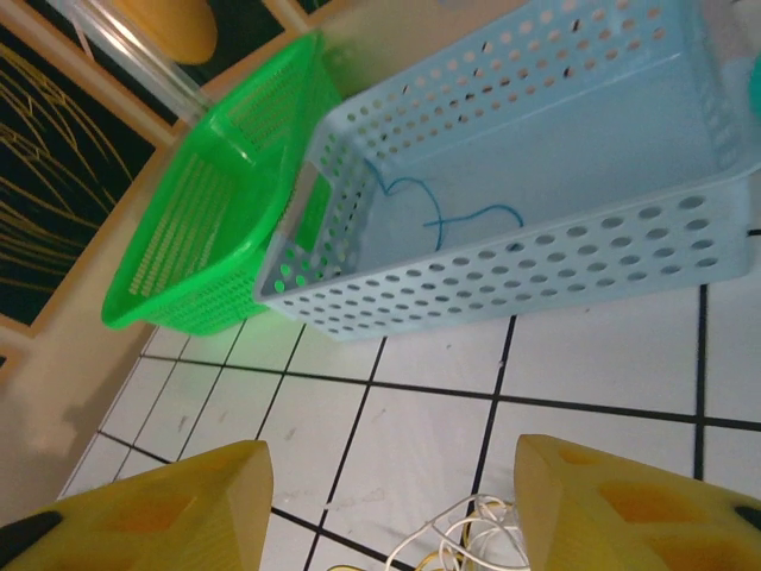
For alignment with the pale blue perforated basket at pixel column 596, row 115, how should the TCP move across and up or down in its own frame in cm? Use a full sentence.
The alignment correction needed for the pale blue perforated basket in the gripper frame is 15.4 cm right and 3.5 cm up.

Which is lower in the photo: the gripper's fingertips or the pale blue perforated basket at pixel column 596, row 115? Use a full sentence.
In the photo, the gripper's fingertips appear lower than the pale blue perforated basket at pixel column 596, row 115.

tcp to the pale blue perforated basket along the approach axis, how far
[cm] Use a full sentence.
Along the gripper's pointing direction, the pale blue perforated basket lies ahead of the fingertips by 29.2 cm.

